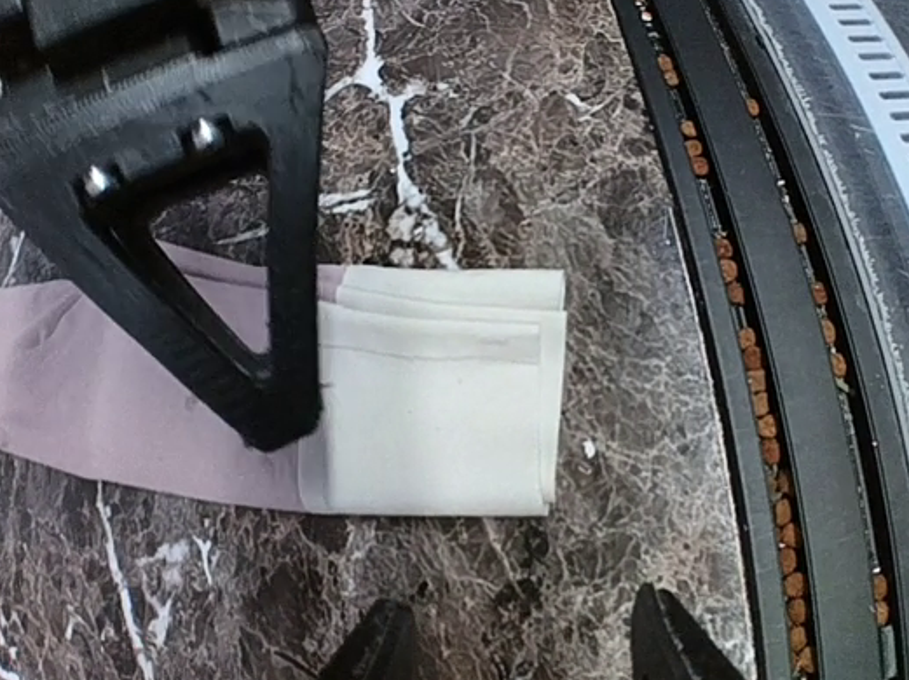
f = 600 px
The cloth at (442, 367) is positioned to the gripper's left.
Along where the gripper points, the separation between its tips and the cloth at (442, 367) is 10.2 cm.
